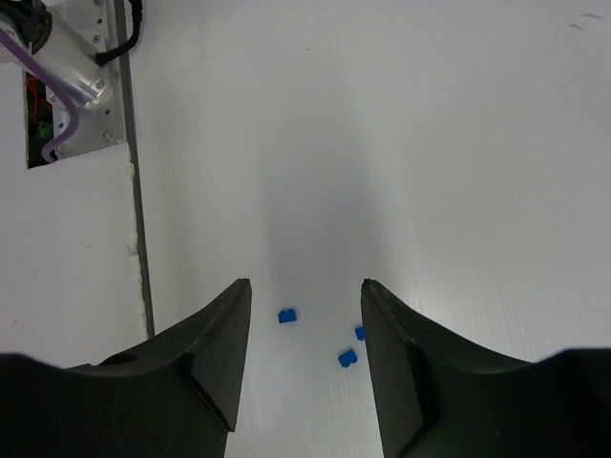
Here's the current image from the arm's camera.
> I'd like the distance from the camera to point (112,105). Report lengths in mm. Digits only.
425
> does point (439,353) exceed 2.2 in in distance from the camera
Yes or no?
yes
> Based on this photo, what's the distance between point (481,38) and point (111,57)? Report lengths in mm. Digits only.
402
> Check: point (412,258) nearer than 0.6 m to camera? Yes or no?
yes
